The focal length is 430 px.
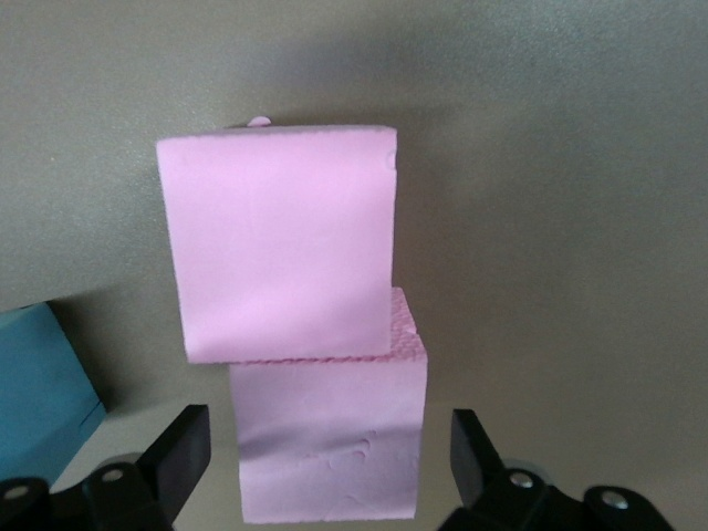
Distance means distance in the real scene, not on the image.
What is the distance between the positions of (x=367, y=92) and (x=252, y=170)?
0.071m

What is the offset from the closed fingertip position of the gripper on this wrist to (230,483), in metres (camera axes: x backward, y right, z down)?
(-0.051, -0.054, 0.046)

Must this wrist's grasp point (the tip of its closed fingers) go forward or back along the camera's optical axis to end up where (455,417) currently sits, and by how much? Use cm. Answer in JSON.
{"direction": "back", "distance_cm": 2.0}

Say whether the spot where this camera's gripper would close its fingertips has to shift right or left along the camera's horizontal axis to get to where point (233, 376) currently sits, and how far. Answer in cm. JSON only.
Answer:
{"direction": "left", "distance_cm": 2.7}

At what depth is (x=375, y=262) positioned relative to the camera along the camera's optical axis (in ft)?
0.385

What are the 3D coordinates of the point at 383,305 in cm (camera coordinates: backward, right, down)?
(-12.1, 0.7, 1.0)

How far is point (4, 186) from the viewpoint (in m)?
0.163

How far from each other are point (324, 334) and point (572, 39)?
0.458ft

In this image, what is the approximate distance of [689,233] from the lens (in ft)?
0.599

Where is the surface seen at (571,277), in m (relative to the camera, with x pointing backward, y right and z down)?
(-0.186, 0.093, 0.003)

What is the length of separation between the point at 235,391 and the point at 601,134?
16.5 centimetres

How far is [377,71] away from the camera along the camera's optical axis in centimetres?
15.6

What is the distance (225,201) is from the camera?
0.361 ft

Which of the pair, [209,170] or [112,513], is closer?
[112,513]

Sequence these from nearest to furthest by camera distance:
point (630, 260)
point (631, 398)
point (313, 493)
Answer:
point (313, 493) → point (630, 260) → point (631, 398)

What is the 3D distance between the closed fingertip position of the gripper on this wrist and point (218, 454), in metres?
0.078

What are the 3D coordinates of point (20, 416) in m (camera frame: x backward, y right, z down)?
(-0.153, -0.121, 0.052)

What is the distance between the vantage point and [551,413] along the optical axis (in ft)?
0.687

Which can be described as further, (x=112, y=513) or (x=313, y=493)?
(x=313, y=493)

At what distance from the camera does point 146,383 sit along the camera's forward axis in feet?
0.636

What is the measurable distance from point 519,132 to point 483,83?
0.92 inches

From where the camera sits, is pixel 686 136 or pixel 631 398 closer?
pixel 686 136

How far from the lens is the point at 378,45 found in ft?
0.503

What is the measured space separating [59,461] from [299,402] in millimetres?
107

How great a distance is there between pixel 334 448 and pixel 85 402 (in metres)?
0.121

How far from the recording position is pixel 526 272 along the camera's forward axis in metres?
0.185

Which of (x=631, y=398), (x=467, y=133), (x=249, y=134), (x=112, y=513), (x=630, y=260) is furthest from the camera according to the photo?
(x=631, y=398)
